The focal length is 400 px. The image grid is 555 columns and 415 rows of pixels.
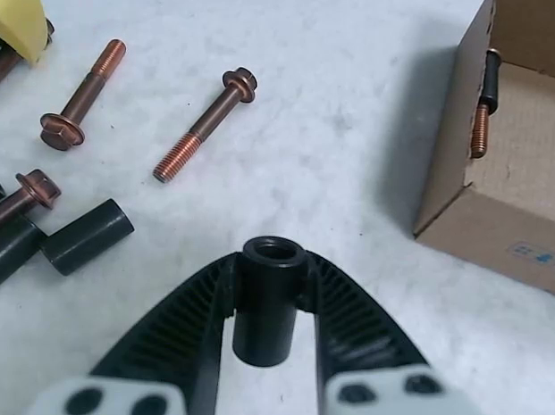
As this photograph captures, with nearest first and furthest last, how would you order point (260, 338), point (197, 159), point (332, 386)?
point (332, 386) → point (260, 338) → point (197, 159)

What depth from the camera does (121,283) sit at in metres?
0.176

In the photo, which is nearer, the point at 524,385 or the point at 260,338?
the point at 260,338

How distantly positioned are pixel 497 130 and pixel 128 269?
0.218 m

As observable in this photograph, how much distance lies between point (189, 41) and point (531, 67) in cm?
21.6

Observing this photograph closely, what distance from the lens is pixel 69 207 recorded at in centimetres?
18.9

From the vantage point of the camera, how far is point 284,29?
0.861 feet

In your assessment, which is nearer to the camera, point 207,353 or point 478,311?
point 207,353

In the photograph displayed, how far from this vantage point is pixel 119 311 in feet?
0.559

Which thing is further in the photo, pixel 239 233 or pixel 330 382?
pixel 239 233

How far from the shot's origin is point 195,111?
0.732 ft

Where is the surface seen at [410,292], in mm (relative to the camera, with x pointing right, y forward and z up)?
(62, 187, -40)

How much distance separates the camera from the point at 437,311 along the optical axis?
0.184 metres

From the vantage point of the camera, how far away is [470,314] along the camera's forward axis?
0.608 ft

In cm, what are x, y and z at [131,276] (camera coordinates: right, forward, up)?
(-6.3, 17.8, -3.0)

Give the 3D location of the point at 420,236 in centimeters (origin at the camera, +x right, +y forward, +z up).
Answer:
(6.9, 19.4, -1.4)

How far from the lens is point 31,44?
0.205 metres

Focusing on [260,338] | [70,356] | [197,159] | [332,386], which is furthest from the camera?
[197,159]

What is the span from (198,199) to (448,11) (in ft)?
0.765

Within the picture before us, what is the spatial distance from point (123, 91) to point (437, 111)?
182 mm

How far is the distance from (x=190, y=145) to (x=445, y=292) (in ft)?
0.466

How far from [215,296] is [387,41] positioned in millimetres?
228

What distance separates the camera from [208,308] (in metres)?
0.104
